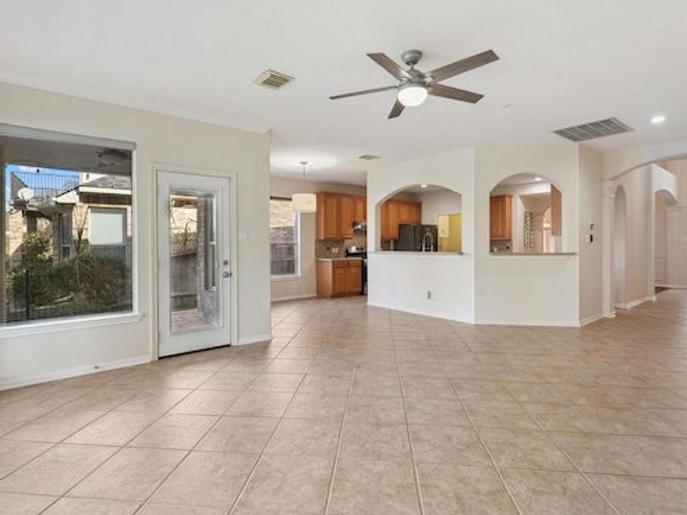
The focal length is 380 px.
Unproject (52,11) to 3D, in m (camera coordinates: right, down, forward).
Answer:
(-1.82, -1.54, 2.33)

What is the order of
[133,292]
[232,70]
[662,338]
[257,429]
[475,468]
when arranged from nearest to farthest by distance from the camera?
[475,468], [257,429], [232,70], [133,292], [662,338]

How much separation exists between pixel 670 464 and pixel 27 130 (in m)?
5.22

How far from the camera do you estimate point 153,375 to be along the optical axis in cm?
359

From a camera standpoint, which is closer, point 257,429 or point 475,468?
point 475,468

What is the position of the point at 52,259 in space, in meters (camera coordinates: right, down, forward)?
(-2.68, 0.02, 3.48)

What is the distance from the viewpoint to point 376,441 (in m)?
2.38

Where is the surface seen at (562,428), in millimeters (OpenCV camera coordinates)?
(1431, 1116, 2564)

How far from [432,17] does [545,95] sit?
191 cm

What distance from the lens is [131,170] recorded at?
151 inches

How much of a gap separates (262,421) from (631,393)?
291 centimetres

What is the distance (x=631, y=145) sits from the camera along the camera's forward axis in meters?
5.66

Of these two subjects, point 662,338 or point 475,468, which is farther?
point 662,338

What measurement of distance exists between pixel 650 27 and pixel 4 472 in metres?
4.72

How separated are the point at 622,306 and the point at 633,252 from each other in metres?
1.35

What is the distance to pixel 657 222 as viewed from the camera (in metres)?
10.7

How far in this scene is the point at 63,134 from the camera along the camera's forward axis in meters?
3.46

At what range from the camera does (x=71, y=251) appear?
11.7 ft

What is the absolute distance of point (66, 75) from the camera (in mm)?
3204

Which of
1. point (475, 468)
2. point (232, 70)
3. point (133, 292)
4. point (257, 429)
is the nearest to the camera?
point (475, 468)

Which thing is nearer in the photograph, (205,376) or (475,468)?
(475,468)

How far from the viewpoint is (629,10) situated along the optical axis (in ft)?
7.71

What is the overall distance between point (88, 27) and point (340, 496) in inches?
128
